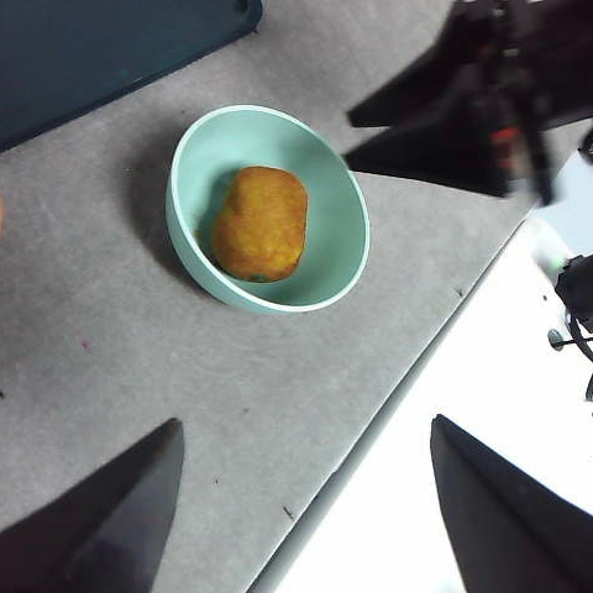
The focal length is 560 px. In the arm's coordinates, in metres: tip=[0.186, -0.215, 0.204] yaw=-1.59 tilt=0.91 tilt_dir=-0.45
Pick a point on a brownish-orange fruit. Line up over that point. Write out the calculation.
Brownish-orange fruit: at (261, 222)
Where the gripper would land: (133, 504)
Error right in the image ≈ 0.040 m
Error up in the image ≈ 0.142 m
Image right, in the arm's axes = (cos(yaw), sin(yaw)) = (cos(-1.59), sin(-1.59)) = (-0.019, -1.000)
Image up, in the arm's axes = (-sin(yaw), cos(yaw)) = (1.000, -0.019)
Move = error right × image right + error up × image up = 0.040 × (-0.019, -1.000) + 0.142 × (1.000, -0.019) = (0.141, -0.043) m
New position = tip + move = (0.186, -0.215) + (0.141, -0.043) = (0.327, -0.258) m
Length of the move = √(0.141² + (-0.043)²) = 0.147 m
Lined up before moving (within 0.02 m)? 0.147 ≥ 0.02, so no
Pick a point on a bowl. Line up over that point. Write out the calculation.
Bowl: at (201, 173)
Where the gripper would land: (133, 504)
Error right in the image ≈ 0.012 m
Error up in the image ≈ 0.182 m
Image right, in the arm's axes = (cos(yaw), sin(yaw)) = (cos(-1.59), sin(-1.59)) = (-0.019, -1.000)
Image up, in the arm's axes = (-sin(yaw), cos(yaw)) = (1.000, -0.019)
Move = error right × image right + error up × image up = 0.012 × (-0.019, -1.000) + 0.182 × (1.000, -0.019) = (0.182, -0.015) m
New position = tip + move = (0.186, -0.215) + (0.182, -0.015) = (0.368, -0.230) m
Length of the move = √(0.182² + (-0.015)²) = 0.183 m
Lined up before moving (within 0.02 m)? 0.183 ≥ 0.02, so no
